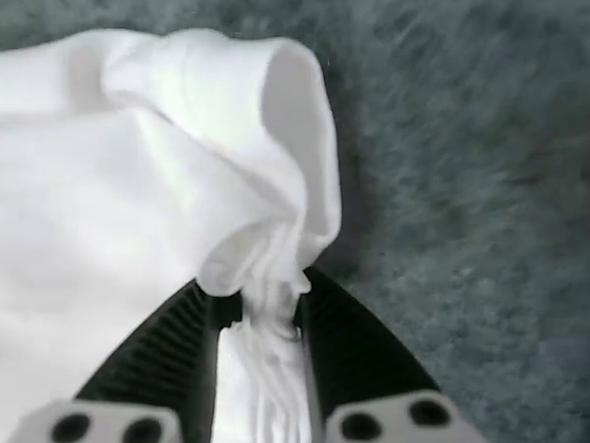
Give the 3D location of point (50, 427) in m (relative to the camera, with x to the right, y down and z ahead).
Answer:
(-0.040, 0.034, 0.072)

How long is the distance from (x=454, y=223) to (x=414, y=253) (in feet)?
0.04

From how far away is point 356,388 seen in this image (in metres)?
0.09

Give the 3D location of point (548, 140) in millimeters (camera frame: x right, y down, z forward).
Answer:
(57, -18, 100)

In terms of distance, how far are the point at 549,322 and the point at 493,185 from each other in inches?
1.75

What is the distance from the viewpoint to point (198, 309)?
109 mm

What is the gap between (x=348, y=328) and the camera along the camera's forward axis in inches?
3.99

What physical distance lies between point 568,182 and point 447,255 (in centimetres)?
3.2

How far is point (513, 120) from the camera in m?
0.10

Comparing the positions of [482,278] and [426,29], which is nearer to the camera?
[426,29]

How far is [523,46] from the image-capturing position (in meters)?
0.09

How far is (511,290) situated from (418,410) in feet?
0.18

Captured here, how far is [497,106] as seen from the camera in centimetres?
9.8

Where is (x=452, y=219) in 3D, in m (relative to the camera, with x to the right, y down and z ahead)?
(0.039, -0.001, 0.110)

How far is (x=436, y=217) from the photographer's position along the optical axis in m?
0.11

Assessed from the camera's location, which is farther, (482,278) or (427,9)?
(482,278)

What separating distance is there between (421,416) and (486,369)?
0.06m

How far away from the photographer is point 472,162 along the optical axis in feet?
0.34

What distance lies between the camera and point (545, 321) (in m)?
0.12

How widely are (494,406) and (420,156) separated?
8.4 cm

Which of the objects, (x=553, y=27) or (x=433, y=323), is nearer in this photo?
(x=553, y=27)
